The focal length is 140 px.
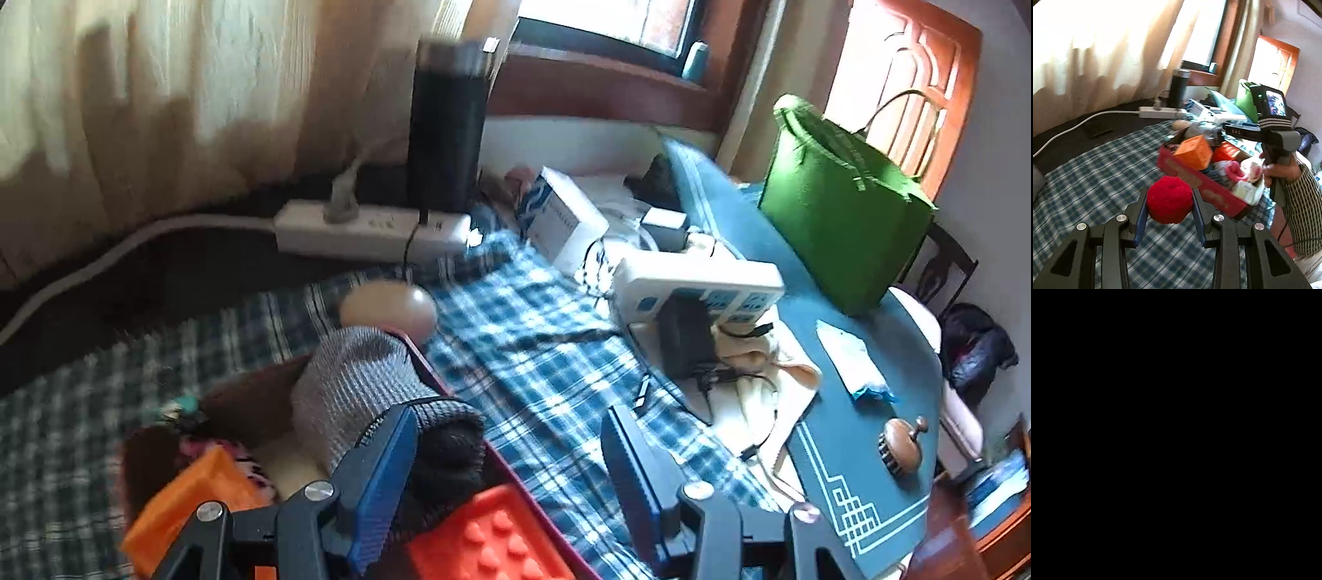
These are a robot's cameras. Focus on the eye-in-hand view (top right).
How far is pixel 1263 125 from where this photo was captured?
18.2 cm

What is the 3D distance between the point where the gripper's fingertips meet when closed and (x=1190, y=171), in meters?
0.14

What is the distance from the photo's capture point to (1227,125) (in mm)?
257

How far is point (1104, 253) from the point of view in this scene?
0.131 ft

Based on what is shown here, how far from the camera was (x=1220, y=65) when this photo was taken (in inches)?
42.91

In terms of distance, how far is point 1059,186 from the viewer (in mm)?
200

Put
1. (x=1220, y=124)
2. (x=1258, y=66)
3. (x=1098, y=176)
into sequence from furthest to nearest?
1. (x=1258, y=66)
2. (x=1220, y=124)
3. (x=1098, y=176)

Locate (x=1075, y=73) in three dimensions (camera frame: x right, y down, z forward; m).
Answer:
(-0.329, -0.246, 0.315)

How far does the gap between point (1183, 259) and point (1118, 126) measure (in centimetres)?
41.1

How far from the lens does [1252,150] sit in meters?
0.53

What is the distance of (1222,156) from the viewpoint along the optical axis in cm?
33.7

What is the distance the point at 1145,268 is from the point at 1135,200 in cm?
13.1

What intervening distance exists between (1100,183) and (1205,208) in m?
0.24

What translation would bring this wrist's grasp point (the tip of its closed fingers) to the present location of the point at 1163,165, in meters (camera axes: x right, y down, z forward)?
(-0.023, 0.002, 0.174)

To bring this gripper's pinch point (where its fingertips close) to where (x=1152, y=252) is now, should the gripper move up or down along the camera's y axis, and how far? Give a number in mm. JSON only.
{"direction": "down", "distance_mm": 123}

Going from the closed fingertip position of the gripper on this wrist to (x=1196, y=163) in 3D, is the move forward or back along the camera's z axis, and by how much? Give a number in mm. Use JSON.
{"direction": "forward", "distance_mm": 142}

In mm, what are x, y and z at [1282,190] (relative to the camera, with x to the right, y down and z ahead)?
(189, 77, 180)

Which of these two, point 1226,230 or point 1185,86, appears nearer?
point 1226,230

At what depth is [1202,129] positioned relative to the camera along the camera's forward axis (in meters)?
0.36

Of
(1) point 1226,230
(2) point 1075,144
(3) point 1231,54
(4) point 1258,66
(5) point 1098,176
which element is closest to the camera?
(1) point 1226,230

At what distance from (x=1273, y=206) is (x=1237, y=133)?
0.815 feet

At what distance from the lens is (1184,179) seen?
0.28 metres

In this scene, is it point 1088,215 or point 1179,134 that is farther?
point 1179,134

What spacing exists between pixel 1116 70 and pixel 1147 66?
5.68 inches

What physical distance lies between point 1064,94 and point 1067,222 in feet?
1.22

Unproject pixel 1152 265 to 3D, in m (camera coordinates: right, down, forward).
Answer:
(-0.035, 0.183, 0.144)

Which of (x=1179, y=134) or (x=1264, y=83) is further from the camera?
(x=1264, y=83)
